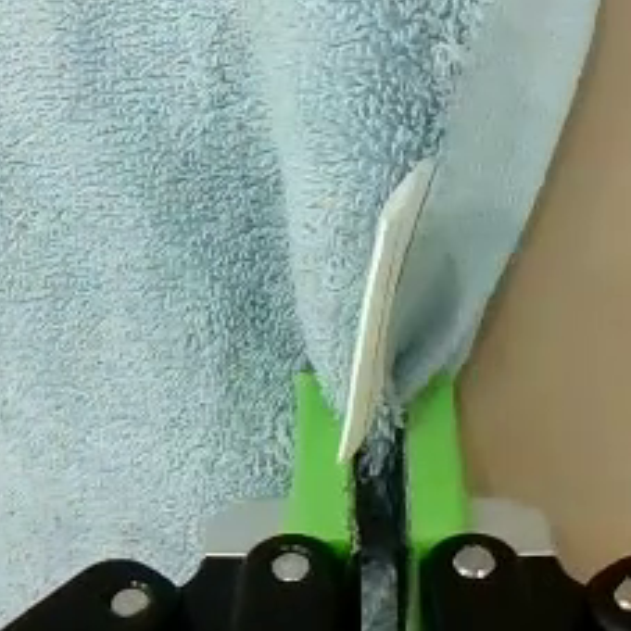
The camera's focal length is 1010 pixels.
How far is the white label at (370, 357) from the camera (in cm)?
13.0
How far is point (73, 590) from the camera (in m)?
0.10
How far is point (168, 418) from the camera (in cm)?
16.4
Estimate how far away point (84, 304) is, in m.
0.16
